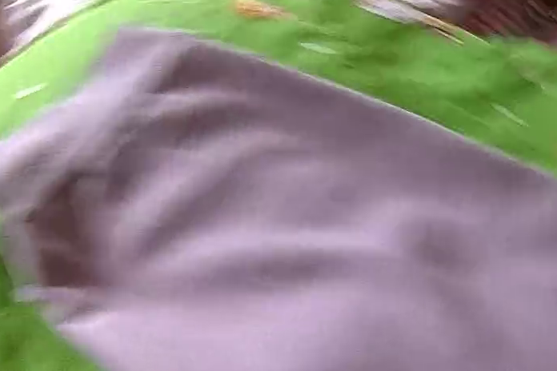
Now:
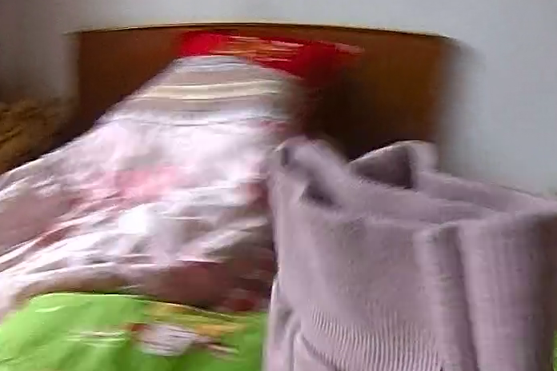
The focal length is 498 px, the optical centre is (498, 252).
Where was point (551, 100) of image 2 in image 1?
out of view
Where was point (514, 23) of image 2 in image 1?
out of view
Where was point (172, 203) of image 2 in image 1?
out of view
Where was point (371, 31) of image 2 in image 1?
out of view
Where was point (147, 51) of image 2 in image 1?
out of view
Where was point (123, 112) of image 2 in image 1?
out of view
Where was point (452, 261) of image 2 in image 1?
moved
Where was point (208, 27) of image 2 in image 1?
out of view
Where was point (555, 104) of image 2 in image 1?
out of view
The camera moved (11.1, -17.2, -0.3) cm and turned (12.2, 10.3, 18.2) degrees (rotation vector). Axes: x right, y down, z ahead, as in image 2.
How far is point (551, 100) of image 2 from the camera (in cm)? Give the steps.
Same point in image 1: out of view, so can't triangulate
Depth by eye ~ 163.0 cm
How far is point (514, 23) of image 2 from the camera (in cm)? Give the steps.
Same point in image 1: out of view, so can't triangulate
Depth by eye ~ 151.1 cm
